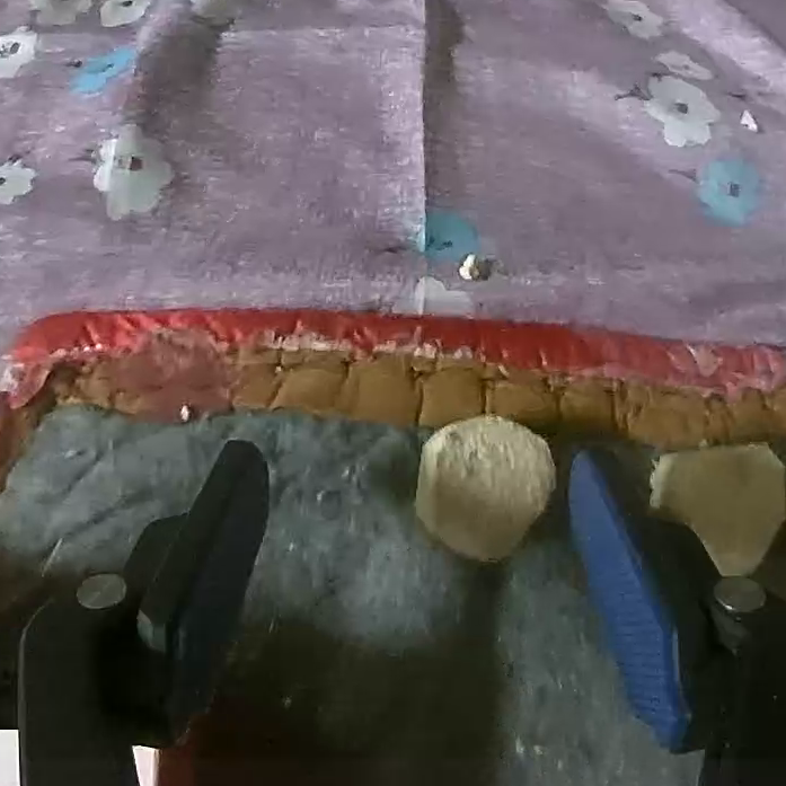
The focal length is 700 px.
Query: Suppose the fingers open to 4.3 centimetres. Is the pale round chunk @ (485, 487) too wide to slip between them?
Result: no
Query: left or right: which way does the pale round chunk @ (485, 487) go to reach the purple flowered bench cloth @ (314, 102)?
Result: left
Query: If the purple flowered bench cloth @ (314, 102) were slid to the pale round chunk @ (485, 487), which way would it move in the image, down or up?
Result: down
